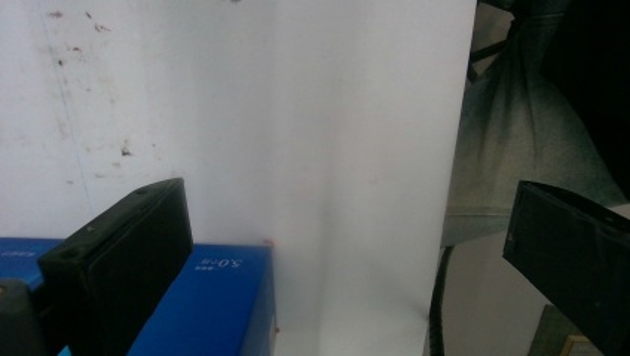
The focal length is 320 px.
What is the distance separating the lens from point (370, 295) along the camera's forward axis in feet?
0.95

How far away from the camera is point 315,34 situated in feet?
0.73

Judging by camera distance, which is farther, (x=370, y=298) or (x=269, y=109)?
(x=370, y=298)

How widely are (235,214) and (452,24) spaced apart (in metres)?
0.21

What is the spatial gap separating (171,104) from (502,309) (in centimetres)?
128.5

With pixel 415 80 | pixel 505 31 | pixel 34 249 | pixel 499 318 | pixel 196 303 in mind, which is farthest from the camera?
pixel 499 318

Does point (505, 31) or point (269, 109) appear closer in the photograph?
point (269, 109)

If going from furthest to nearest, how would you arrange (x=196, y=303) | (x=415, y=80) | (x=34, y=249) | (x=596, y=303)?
1. (x=34, y=249)
2. (x=415, y=80)
3. (x=196, y=303)
4. (x=596, y=303)

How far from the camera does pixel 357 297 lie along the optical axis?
291 mm

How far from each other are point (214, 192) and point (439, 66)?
0.20m

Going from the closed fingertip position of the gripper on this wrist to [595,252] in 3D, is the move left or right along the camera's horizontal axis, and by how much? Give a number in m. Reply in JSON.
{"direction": "right", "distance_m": 0.048}

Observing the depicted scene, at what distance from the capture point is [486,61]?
70.5 cm

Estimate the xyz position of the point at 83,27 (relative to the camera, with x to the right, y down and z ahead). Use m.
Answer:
(-0.163, -0.106, 0.225)

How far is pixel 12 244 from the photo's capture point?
0.894 ft

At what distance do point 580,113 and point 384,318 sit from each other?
282 millimetres

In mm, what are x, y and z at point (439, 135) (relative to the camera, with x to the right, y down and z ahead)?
(93, -32, 242)

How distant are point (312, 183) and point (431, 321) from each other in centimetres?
17.5

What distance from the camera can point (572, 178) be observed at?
34.2cm

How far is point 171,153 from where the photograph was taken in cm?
25.2

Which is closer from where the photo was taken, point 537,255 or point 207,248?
point 537,255

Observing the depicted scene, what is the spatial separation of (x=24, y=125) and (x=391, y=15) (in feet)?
0.94

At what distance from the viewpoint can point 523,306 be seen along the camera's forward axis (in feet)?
3.70

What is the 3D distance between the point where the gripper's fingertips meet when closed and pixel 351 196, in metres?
0.15

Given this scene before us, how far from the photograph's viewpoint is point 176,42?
0.742ft

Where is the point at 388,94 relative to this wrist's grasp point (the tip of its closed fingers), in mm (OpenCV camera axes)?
(43, -69, 120)

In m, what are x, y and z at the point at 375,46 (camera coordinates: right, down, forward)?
(0.041, -0.092, 0.224)

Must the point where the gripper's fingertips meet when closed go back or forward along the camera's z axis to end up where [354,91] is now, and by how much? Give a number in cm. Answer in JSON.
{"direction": "forward", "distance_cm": 12.0}
